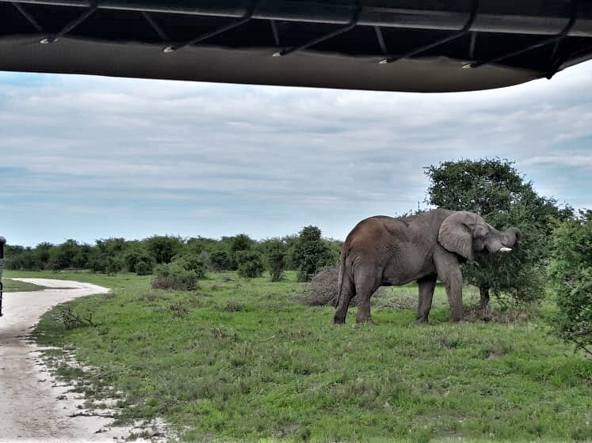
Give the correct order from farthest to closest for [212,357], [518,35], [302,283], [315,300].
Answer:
[302,283]
[315,300]
[212,357]
[518,35]

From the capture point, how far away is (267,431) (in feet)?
28.3

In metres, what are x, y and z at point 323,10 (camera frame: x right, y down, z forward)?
(0.18, -1.40, 5.05)

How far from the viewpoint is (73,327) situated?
20.9m

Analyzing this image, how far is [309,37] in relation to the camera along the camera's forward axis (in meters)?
5.81

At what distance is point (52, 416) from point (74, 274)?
202ft

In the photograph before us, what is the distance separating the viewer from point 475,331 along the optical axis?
15898mm

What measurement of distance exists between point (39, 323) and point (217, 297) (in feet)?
27.3

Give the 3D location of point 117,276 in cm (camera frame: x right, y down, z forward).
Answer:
(-1383, 427, 5875)

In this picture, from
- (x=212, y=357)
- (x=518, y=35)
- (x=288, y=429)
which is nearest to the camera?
(x=518, y=35)

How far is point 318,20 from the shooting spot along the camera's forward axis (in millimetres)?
5026

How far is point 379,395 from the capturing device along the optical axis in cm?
1008

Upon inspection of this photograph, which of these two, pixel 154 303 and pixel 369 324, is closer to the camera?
pixel 369 324

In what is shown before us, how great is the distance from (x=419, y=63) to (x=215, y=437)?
15.7ft

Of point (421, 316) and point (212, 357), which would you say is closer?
point (212, 357)

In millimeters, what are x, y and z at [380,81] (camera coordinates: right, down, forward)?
(692, -1160, 6276)

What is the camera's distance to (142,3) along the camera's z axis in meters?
4.75

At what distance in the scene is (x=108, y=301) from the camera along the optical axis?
3021cm

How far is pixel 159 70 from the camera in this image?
5.89m

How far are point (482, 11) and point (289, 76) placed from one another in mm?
1602

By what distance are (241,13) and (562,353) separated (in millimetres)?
10412

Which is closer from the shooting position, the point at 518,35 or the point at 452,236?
the point at 518,35

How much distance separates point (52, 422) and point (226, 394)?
247 cm
